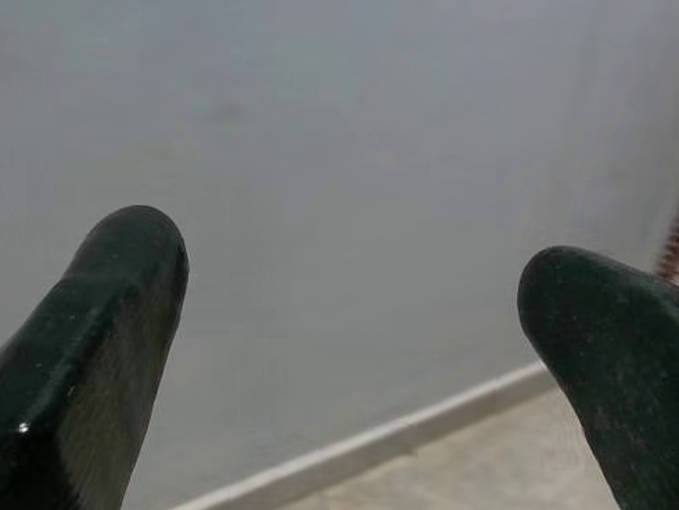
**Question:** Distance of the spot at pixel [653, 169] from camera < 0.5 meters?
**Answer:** No

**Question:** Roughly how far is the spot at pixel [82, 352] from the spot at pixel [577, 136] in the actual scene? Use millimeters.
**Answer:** 816

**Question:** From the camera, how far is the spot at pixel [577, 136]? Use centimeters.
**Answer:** 77.5

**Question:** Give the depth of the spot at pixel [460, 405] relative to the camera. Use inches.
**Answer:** 38.5

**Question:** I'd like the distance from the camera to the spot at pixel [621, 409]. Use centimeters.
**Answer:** 7.9

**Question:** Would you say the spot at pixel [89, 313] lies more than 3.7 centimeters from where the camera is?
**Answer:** Yes

